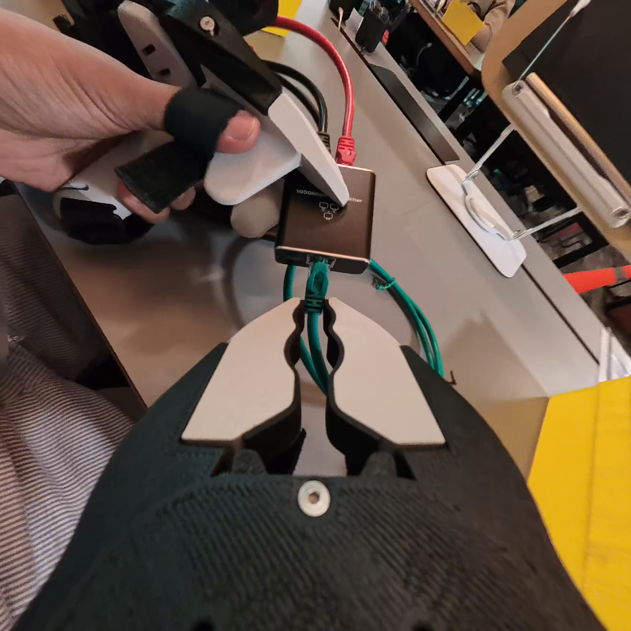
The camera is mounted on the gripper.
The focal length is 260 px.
Prompt: Which is farther from the spot the photo was taken from, the switch at (x=326, y=225) or the table at (x=164, y=300)?
Response: the table

Prompt: The spot at (x=209, y=308) or the spot at (x=54, y=33), which one's closer?
Response: the spot at (x=54, y=33)

Prompt: Distance from camera to the spot at (x=136, y=432): does it exceed 200 millimetres? Yes or no?
Response: no

Prompt: Which is nearer to us in this shot, the spot at (x=589, y=340) or the spot at (x=227, y=121)?
Response: the spot at (x=227, y=121)

Prompt: How far are the switch at (x=326, y=225) and the spot at (x=227, y=121) from each other?
Response: approx. 65 millimetres

